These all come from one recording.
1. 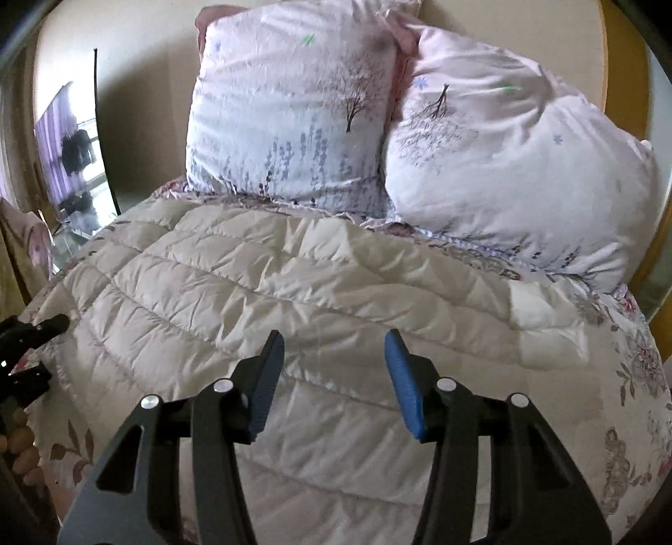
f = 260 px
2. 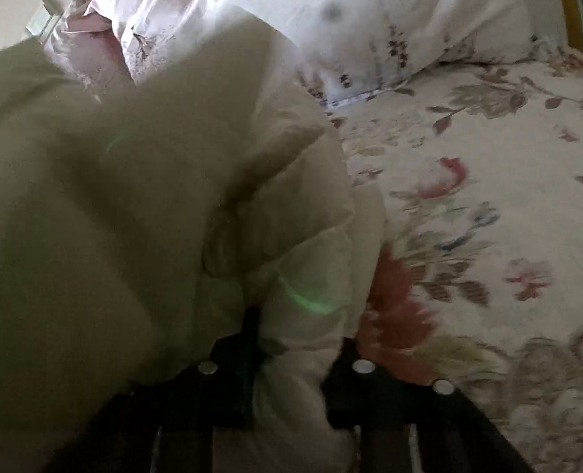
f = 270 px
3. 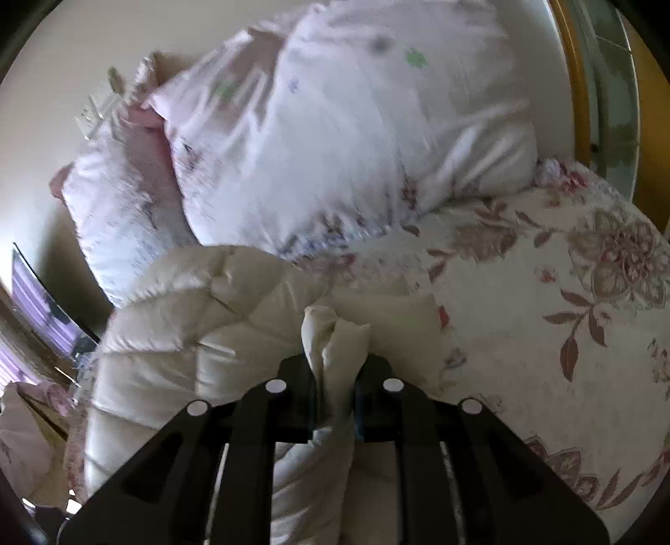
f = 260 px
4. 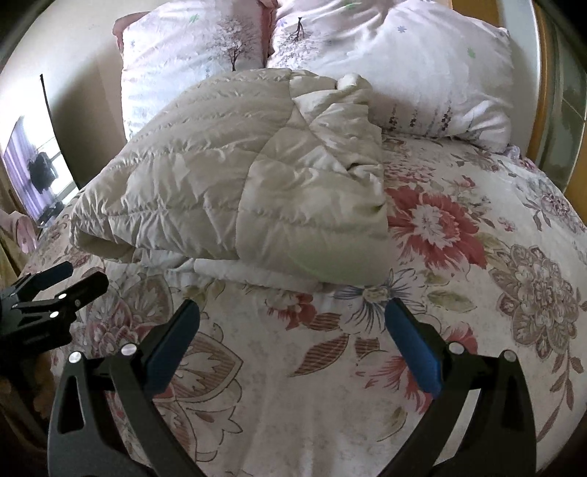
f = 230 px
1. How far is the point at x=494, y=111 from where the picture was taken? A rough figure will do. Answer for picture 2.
approx. 16 centimeters
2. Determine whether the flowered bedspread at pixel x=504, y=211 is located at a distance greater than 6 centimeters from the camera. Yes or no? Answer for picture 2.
yes
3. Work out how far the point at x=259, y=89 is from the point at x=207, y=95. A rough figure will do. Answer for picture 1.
approx. 12 centimeters
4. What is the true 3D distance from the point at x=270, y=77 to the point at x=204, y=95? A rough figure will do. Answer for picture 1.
approx. 15 centimeters
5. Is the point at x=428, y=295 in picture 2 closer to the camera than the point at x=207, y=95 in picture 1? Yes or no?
yes
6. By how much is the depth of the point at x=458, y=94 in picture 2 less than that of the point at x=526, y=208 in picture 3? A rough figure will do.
5 centimeters
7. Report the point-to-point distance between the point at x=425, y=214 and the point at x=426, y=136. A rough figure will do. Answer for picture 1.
approx. 11 centimeters
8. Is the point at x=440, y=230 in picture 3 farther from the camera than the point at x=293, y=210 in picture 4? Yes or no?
yes
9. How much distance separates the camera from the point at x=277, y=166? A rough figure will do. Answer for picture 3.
approx. 27 centimeters
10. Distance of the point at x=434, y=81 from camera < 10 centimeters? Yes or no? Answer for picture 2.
no
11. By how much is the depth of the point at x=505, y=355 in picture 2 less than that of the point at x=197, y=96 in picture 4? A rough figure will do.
10 centimeters
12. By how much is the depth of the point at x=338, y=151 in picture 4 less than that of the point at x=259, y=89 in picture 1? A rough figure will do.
18 centimeters
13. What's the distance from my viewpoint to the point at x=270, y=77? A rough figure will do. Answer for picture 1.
approx. 30 centimeters
